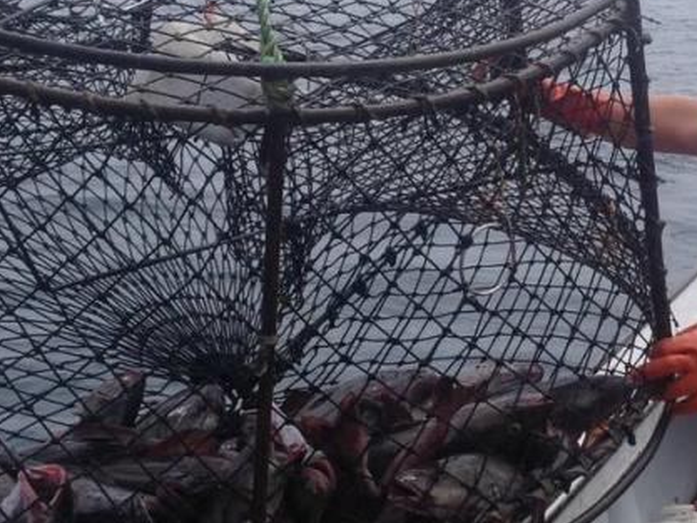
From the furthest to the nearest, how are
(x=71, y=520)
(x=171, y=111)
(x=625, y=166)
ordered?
(x=625, y=166)
(x=71, y=520)
(x=171, y=111)

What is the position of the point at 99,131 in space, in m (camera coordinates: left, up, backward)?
(0.44, 0.23, -2.61)

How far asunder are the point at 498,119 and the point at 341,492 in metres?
0.66

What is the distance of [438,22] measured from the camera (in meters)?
3.04

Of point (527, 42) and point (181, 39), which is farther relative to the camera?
point (181, 39)

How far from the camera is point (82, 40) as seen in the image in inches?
116

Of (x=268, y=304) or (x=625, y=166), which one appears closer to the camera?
(x=268, y=304)

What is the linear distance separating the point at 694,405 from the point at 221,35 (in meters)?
1.24

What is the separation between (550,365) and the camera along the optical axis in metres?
2.96

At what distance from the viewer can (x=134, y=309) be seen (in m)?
2.87

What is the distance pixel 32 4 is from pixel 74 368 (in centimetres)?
77

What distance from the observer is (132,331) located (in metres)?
2.82

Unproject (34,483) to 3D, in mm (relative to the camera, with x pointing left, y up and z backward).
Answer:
(468, -332, -2240)

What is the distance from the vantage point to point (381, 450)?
242 centimetres

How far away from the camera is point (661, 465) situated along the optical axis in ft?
18.5

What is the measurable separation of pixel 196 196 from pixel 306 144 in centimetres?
58

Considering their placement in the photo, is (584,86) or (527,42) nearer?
(527,42)

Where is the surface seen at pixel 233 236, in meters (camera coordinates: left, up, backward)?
(0.21, 0.05, -2.73)

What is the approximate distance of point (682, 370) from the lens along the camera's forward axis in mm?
2494

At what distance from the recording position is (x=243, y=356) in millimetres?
2574

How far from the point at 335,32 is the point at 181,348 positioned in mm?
840

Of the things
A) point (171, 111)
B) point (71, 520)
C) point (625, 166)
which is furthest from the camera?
point (625, 166)

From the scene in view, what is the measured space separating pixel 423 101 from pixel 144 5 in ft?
3.88
